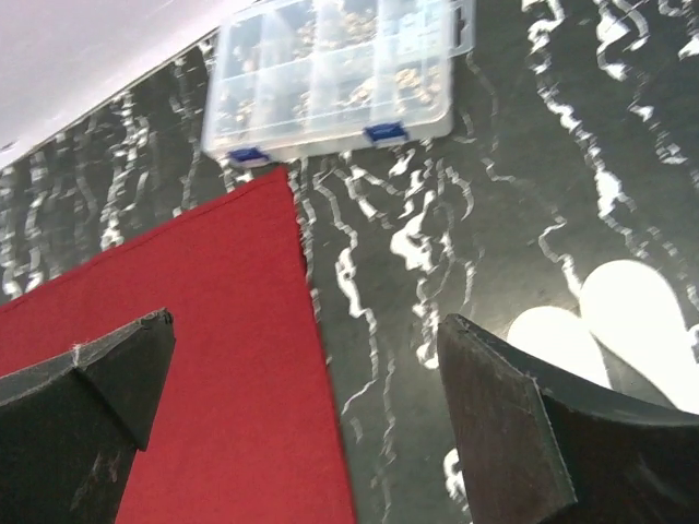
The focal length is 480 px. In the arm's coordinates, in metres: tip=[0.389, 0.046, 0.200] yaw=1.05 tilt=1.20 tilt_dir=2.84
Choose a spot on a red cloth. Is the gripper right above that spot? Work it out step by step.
Red cloth: pixel (239, 463)
Spot straight below the gripper: (450, 361)
Gap right in the image ≈ -0.166 m
Gap up in the image ≈ -0.071 m
Image right, in the arm's axes = (cos(yaw), sin(yaw)) = (cos(1.05), sin(1.05)) = (0.498, 0.867)
Image up, in the arm's axes = (-sin(yaw), cos(yaw)) = (-0.867, 0.498)
Move = gap right · image right + gap up · image up = -0.166 · (0.498, 0.867) + (-0.071) · (-0.867, 0.498) = (-0.021, -0.179) m
Target = tip + move = (0.389, 0.046) + (-0.021, -0.179) = (0.368, -0.133) m
Distance to move = √((-0.021)² + (-0.179)²) = 0.180 m
Lined up (within 0.02 m)? 0.180 ≥ 0.02, so no
